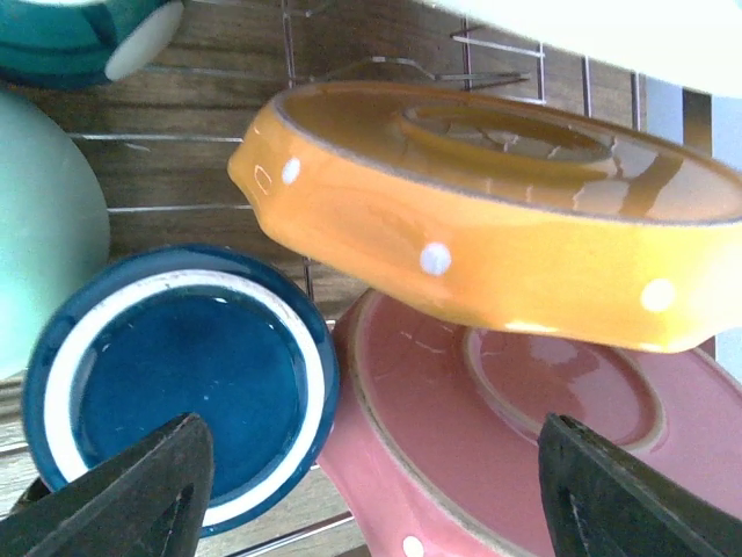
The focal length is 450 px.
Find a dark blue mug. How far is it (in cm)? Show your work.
Location: (174, 383)
Edges: (38, 339), (330, 428)
Apparent size = sqrt((330 - 38)^2 + (428 - 339)^2) = 305 px
Real size ≈ 7.9 cm
Distance = focal length * real size / apparent size = 450 * 7.9 / 305 = 11.7 cm
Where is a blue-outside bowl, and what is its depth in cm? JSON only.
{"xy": [70, 46], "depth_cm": 14.6}
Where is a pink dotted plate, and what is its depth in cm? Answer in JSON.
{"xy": [522, 418], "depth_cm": 15.2}
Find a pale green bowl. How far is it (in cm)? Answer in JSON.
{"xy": [46, 267], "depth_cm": 14.8}
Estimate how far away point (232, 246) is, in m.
0.23
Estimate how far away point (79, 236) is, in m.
0.16
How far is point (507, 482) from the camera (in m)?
0.13
